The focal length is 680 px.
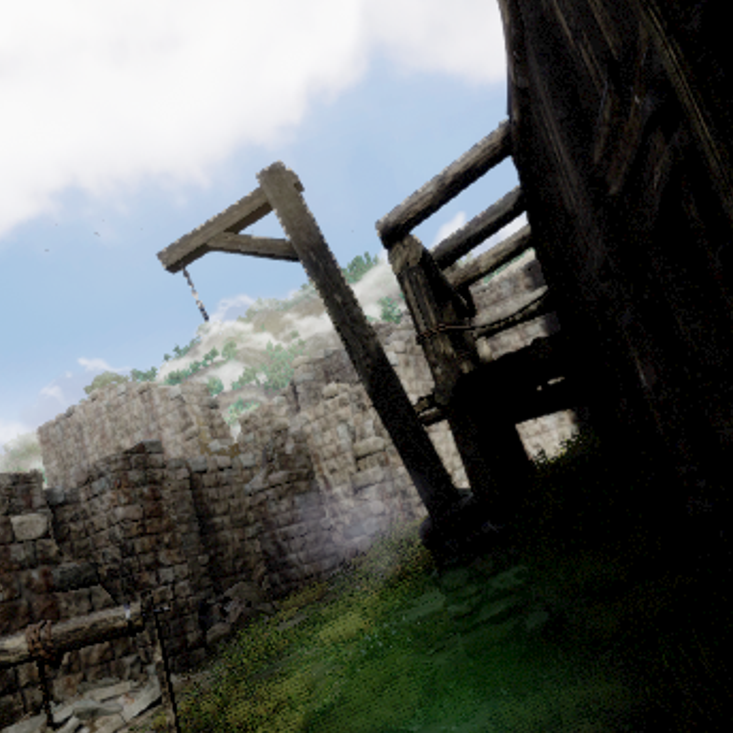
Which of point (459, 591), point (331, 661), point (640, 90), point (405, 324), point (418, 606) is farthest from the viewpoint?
point (405, 324)

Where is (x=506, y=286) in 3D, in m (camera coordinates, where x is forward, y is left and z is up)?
(25.29, -4.93, 2.80)

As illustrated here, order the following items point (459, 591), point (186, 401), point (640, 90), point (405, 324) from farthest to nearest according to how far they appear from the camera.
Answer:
point (186, 401) > point (405, 324) > point (459, 591) > point (640, 90)

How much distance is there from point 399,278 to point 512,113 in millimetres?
2684

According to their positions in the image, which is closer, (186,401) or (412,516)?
(412,516)

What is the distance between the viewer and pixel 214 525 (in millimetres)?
20892

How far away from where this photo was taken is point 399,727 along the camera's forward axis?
4711mm

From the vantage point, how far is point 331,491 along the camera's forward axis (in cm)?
2262

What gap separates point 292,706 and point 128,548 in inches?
269

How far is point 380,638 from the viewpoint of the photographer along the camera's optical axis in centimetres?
749

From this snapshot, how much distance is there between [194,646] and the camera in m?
12.6

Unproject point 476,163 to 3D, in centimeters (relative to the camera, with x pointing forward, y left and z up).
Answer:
(1025, -154, 290)

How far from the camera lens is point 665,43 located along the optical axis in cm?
267

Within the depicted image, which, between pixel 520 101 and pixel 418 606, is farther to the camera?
pixel 418 606

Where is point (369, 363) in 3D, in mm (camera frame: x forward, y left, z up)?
(6032, -18, 19)

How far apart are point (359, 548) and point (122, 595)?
731cm

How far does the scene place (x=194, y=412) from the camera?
27344 mm

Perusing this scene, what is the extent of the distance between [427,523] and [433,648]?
181cm

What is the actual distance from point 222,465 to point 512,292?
39.1ft

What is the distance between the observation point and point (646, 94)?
10.4 feet

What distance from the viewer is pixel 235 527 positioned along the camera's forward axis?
849 inches

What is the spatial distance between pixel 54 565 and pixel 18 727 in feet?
8.71

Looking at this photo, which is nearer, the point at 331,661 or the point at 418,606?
the point at 331,661
